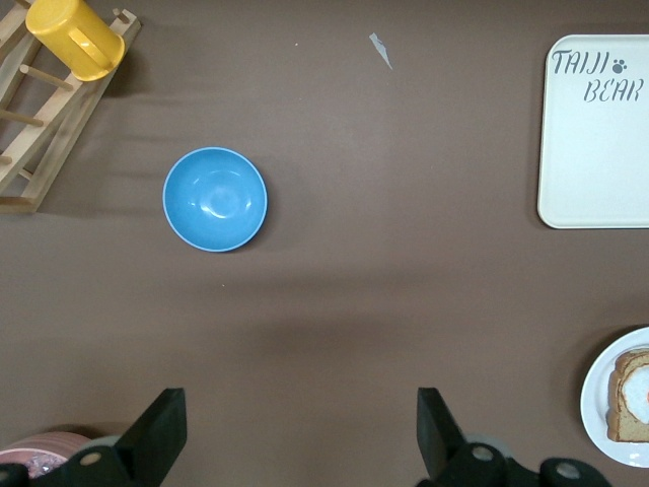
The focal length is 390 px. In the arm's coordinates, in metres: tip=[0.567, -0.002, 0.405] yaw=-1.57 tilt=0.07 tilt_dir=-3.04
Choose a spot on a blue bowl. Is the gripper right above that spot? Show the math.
Blue bowl: pixel (215, 198)
Where the gripper would land: (318, 246)
Offset right in the image: about -0.143 m
Offset up in the image: about 0.072 m
Image right, in the arm's axes = (cos(yaw), sin(yaw)) = (cos(-1.57), sin(-1.57)) = (0.001, -1.000)
Image up, in the arm's axes = (-sin(yaw), cos(yaw)) = (1.000, 0.001)
Move = offset right * image right + offset up * image up = -0.143 * (0.001, -1.000) + 0.072 * (1.000, 0.001) = (0.072, 0.143) m
Target = tip + move = (0.567, -0.002) + (0.072, 0.143) = (0.639, 0.141) m
Distance to move = sqrt(0.072^2 + 0.143^2) = 0.160 m
Lined up (within 0.02 m)? 0.160 >= 0.02, so no
